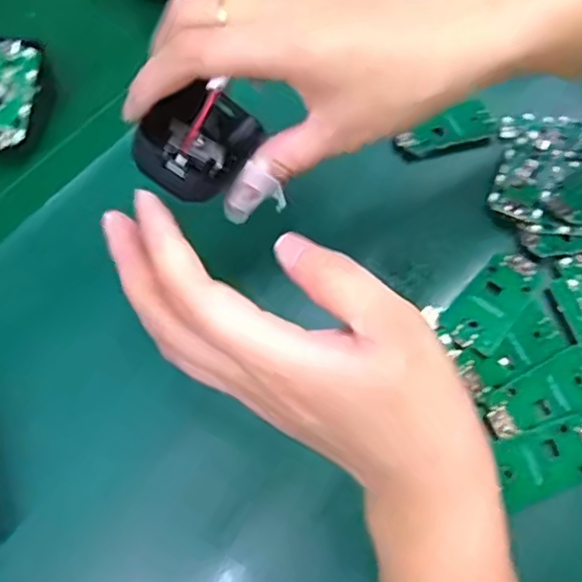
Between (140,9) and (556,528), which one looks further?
(140,9)

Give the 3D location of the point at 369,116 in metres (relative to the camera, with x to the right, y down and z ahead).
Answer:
(0.031, -0.069, 0.239)

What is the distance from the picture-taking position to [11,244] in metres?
0.371

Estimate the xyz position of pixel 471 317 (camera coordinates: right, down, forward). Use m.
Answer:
(0.095, 0.014, 0.324)

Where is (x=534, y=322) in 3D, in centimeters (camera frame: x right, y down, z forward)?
(12.9, 1.6, 32.6)

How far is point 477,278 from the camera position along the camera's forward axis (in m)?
0.338

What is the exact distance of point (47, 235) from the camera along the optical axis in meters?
0.381

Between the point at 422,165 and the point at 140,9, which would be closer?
the point at 422,165

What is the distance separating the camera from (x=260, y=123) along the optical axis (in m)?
0.286

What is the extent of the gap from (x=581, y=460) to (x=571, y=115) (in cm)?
21.1

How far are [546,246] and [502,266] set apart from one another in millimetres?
28

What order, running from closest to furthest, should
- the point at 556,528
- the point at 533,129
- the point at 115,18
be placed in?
the point at 556,528, the point at 533,129, the point at 115,18

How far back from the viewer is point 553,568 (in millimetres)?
292

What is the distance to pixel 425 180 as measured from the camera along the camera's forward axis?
0.374 metres

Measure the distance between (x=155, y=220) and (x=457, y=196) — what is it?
215mm

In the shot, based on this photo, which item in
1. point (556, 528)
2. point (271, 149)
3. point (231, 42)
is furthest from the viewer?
point (556, 528)

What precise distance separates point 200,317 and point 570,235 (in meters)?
0.236

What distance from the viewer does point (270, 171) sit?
0.848 ft

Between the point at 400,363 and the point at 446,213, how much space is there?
188 millimetres

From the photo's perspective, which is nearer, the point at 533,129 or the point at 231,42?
the point at 231,42

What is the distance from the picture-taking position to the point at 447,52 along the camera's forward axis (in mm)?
231

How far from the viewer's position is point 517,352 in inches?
12.63

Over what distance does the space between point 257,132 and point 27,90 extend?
176 millimetres
